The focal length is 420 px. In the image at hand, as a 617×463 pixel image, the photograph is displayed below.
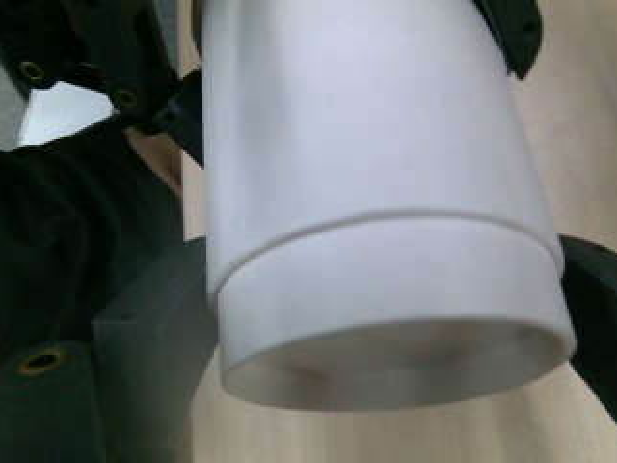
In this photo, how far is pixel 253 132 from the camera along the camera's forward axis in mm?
73

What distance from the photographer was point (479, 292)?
0.153 ft

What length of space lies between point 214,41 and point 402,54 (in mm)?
50

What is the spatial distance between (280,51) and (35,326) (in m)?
0.237

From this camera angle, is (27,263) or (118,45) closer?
(118,45)

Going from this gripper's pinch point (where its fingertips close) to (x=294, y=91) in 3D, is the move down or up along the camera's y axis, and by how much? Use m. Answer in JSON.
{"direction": "up", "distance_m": 0.027}

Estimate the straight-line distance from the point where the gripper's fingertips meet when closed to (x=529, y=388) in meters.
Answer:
0.078

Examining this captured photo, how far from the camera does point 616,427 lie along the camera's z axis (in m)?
0.124

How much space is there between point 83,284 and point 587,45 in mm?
278

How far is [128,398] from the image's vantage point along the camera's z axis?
0.199 ft

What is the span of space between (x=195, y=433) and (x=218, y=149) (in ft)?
0.464

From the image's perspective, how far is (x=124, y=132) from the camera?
0.360 metres

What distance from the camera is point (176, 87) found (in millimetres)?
112

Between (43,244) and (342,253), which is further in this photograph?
(43,244)

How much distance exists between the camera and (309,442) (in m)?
0.158

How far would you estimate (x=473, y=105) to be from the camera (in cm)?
5.7

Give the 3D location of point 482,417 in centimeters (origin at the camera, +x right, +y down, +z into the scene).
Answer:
(6.0, 6.4, 13.9)

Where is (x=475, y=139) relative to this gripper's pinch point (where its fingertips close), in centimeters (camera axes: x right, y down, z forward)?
(0.4, -1.9, -5.7)

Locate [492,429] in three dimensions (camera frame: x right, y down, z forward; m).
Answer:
(0.063, 0.067, 0.137)

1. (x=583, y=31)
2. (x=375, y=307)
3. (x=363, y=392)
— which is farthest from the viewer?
(x=583, y=31)

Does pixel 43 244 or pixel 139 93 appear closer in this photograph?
pixel 139 93

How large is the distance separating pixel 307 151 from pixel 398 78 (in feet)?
0.056

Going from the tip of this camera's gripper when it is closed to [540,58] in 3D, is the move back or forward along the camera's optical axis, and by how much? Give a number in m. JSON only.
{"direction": "forward", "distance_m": 0.049}

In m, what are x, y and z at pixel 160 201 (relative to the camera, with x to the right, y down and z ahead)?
(-0.100, -0.020, 0.296)

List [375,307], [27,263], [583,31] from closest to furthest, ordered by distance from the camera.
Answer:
[375,307], [583,31], [27,263]

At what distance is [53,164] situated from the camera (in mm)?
307
